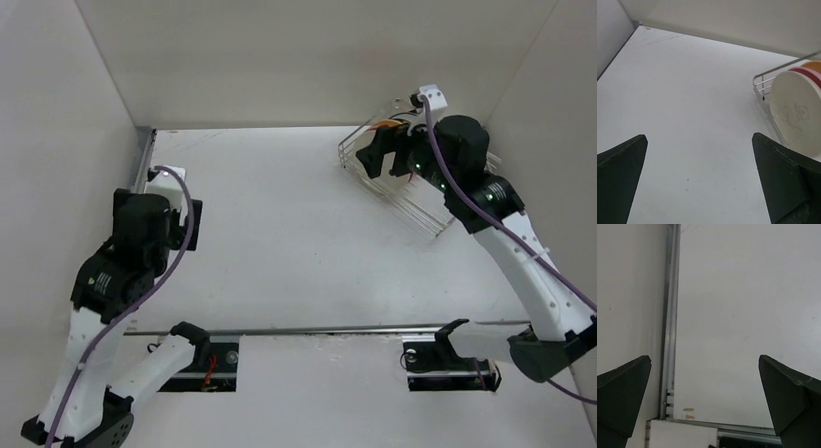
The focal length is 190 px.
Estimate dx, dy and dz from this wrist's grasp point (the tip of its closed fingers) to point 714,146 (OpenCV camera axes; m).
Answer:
(0.023, 0.079, 0.379)

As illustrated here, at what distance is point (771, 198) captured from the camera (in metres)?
0.11

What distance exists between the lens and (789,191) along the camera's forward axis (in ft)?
0.28

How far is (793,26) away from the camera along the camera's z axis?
20.79 inches

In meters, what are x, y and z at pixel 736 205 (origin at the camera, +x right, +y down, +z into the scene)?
(0.069, 0.233, 0.453)

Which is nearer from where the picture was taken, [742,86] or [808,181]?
[808,181]

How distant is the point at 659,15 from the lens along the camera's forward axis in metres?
0.74

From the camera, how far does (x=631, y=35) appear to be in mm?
849

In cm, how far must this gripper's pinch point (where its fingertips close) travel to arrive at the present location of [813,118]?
29.1

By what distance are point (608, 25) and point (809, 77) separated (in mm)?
840

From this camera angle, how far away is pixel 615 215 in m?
0.10

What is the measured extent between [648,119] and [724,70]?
0.31 meters

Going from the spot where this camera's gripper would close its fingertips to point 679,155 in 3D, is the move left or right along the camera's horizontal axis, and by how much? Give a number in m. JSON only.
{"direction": "left", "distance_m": 0.079}

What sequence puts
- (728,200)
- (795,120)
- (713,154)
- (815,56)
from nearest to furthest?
(795,120)
(728,200)
(713,154)
(815,56)

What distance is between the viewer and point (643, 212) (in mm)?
489

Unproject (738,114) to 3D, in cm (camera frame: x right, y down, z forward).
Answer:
(8.8, 0.9, 55.5)

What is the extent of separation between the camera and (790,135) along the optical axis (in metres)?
0.45

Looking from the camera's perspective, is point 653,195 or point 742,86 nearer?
point 653,195

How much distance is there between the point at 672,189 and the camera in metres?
0.50

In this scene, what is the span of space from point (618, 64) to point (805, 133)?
72.3 cm

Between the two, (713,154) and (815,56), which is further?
(815,56)

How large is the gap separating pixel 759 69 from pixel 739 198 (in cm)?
39.6

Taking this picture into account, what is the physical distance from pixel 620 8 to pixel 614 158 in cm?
95.6

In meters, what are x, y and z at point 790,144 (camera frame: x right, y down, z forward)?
(0.204, 0.081, 0.460)

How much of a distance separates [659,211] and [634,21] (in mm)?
820

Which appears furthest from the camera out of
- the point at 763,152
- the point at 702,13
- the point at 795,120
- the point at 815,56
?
the point at 702,13

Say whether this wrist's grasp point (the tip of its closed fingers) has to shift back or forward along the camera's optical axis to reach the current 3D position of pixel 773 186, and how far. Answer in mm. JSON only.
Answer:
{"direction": "back", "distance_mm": 44}
